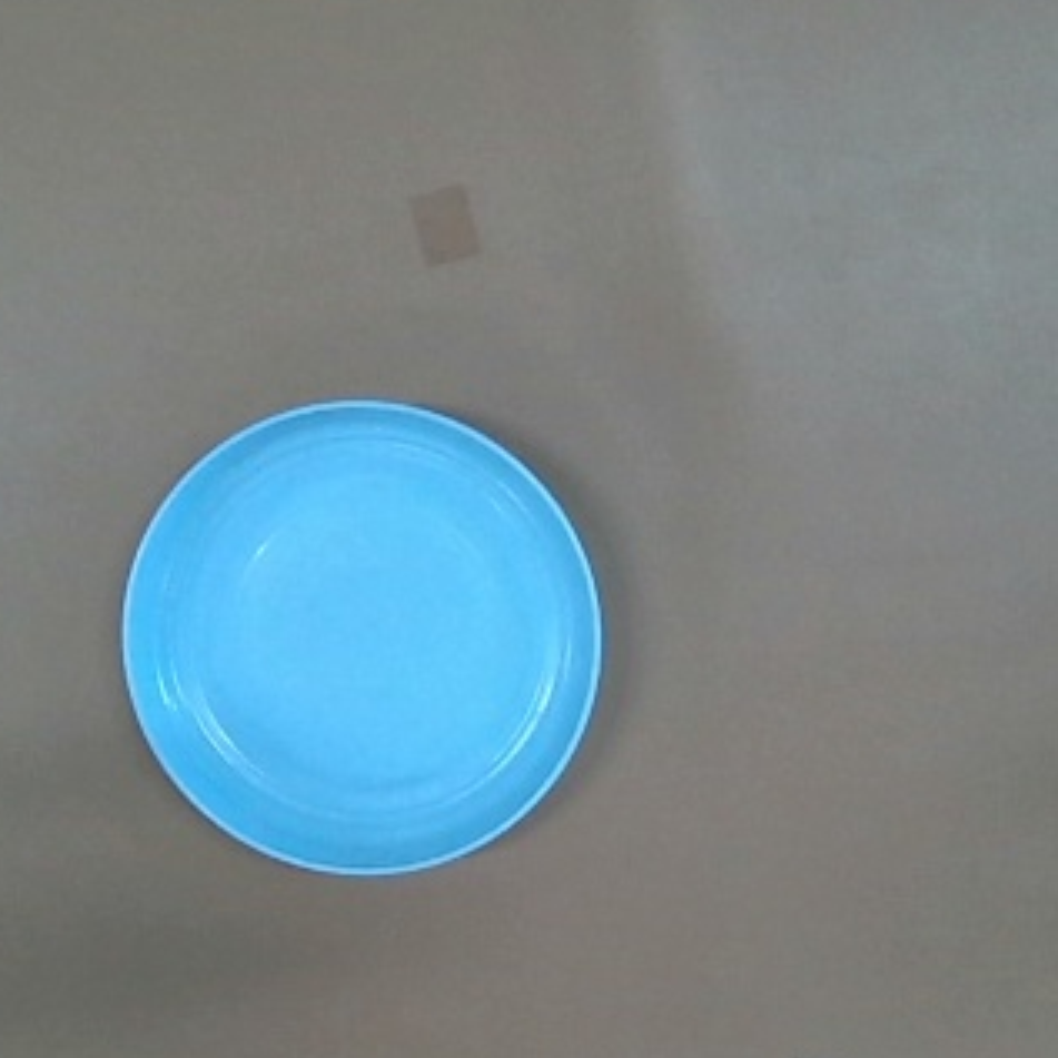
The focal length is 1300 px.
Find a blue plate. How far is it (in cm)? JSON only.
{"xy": [362, 622], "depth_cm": 55.2}
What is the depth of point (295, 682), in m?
0.556
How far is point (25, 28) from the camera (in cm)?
53.1
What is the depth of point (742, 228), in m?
0.535
